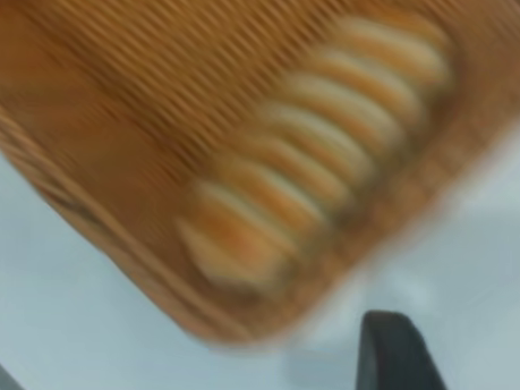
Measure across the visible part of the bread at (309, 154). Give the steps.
Actual span ≈ 14.6 cm
Edges: (202, 272), (430, 23)
Span in the image = √((430 - 202)² + (272 - 23)²) = 338 px
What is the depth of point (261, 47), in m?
0.357
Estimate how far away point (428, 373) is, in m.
0.102
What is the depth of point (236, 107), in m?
0.357
